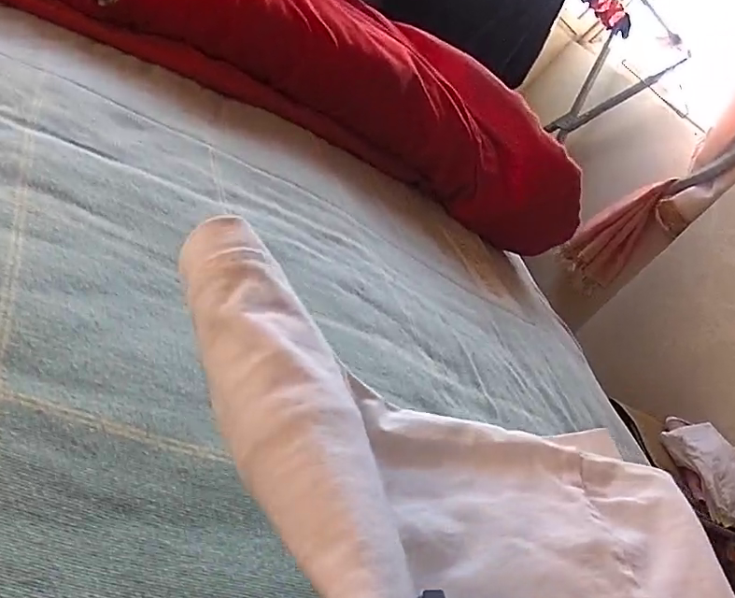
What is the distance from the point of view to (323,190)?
0.68 meters

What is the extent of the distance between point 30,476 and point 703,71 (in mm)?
2459

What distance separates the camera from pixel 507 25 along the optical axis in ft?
5.90

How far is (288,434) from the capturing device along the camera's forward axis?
0.478 feet

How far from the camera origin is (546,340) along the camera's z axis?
32.48 inches

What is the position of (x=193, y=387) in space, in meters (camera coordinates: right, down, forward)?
(-0.083, 0.040, 0.324)

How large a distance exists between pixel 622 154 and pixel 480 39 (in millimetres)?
795

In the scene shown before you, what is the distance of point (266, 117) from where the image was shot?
2.451 feet

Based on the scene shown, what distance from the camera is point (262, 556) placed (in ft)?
0.89

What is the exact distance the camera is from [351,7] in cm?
98.7

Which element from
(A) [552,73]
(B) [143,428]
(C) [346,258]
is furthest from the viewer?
(A) [552,73]

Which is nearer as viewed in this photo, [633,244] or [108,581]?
[108,581]

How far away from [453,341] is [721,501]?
0.93 meters

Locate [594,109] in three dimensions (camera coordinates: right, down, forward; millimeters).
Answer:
(818, -727, 2423)

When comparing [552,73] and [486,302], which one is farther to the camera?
[552,73]

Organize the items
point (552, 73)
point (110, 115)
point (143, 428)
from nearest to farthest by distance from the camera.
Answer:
point (143, 428) → point (110, 115) → point (552, 73)

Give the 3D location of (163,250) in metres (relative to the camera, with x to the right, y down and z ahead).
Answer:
(-0.123, -0.032, 0.412)

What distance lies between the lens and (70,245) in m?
0.35

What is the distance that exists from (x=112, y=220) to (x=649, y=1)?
214.4 centimetres

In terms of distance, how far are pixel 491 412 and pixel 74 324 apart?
13.70 inches

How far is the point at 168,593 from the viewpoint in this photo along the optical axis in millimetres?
227

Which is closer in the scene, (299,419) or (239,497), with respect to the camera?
(299,419)

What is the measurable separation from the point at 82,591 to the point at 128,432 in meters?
0.08
